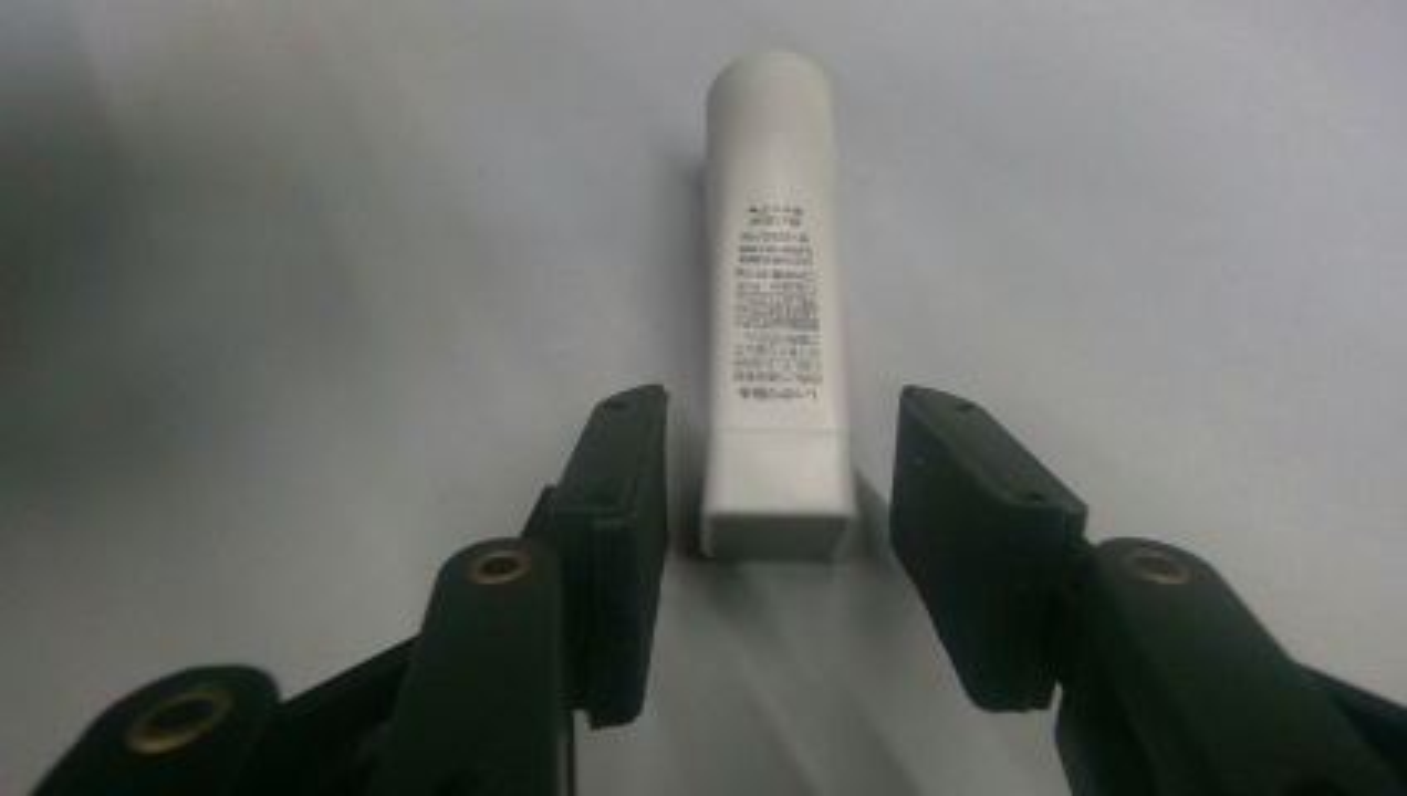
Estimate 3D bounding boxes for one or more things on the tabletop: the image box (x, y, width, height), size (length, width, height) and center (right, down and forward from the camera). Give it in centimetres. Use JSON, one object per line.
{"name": "white tube", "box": [700, 53, 156, 508], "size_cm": [8.9, 2.1, 2.2], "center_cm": [1.1, -1.8, 11.9]}

